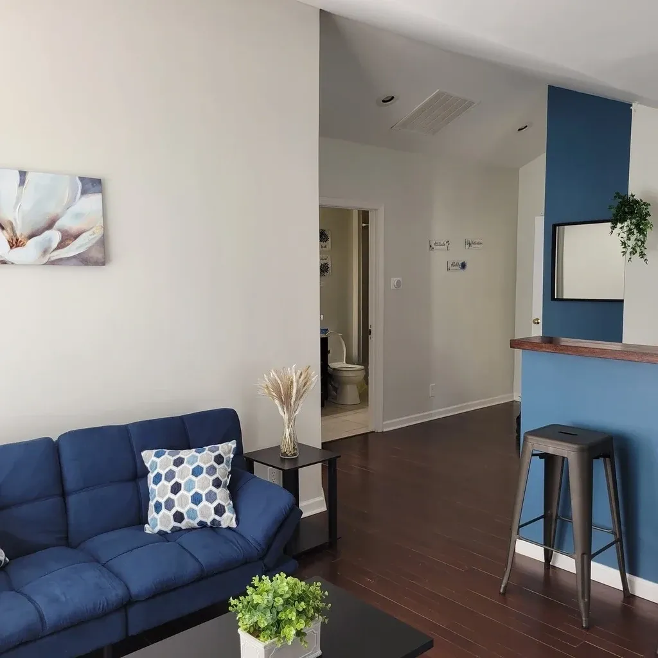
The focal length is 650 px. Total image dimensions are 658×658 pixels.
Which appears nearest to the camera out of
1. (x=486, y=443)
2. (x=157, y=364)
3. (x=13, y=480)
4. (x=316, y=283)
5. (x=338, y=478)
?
(x=13, y=480)

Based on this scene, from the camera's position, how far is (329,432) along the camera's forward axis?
595 cm

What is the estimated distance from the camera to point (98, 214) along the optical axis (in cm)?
297

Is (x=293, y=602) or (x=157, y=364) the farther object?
(x=157, y=364)

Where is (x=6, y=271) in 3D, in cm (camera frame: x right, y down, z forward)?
(-138, -24, 275)

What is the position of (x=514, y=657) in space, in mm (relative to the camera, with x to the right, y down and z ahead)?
(713, 1261, 2480)

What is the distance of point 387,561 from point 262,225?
6.29ft

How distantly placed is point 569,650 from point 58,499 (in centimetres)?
214

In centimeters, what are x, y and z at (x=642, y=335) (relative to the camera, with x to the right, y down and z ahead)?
(227, 4, 466)

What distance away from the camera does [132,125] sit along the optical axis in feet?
10.1

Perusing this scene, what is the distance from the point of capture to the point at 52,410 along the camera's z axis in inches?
115

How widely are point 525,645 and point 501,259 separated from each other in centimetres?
497

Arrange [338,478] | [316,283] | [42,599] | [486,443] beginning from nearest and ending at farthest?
[42,599]
[316,283]
[338,478]
[486,443]

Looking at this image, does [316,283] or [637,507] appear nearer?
[637,507]

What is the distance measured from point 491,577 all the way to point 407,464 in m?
1.84

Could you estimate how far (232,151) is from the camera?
3.44 metres

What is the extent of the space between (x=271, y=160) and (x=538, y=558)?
2.55 m

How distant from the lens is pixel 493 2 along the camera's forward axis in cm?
283

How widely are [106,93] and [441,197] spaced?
395 cm

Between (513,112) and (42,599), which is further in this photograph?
(513,112)

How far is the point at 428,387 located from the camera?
6.36 m

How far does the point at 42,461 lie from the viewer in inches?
104

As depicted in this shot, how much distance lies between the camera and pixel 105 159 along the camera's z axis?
3.00m
